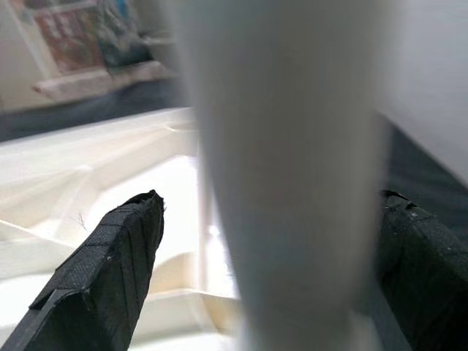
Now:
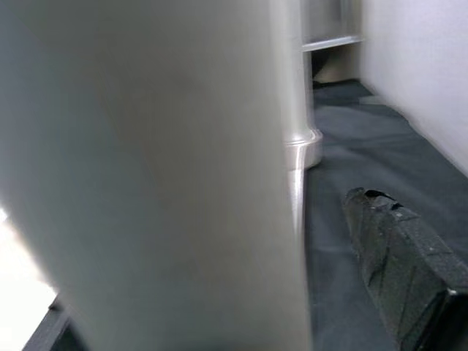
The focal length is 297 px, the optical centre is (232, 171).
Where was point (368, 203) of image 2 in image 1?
on the gripper
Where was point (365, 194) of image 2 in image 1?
on the gripper
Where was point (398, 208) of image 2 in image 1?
on the gripper
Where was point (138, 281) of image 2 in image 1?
out of view
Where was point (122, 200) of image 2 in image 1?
out of view
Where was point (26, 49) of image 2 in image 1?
out of view
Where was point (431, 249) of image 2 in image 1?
on the gripper
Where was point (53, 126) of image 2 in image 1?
out of view
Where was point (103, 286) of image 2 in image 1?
out of view
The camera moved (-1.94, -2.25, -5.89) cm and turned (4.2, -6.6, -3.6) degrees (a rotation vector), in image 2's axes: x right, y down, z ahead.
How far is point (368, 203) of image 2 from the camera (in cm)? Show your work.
In image 1: it moves with the camera, so can't triangulate
Depth ≈ 8.5 cm
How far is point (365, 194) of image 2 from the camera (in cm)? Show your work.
In image 1: it moves with the camera, so can't triangulate
Depth ≈ 9.0 cm
